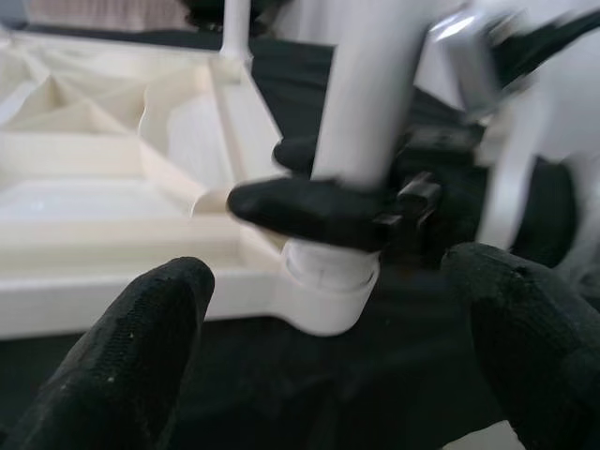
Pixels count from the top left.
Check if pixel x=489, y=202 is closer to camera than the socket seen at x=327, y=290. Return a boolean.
true
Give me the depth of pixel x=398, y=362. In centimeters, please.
The depth of pixel x=398, y=362 is 25.4cm.
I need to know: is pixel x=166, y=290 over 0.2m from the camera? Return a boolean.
false
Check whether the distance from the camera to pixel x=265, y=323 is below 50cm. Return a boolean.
true
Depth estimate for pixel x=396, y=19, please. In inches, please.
In this image, the depth of pixel x=396, y=19 is roughly 5.4in.
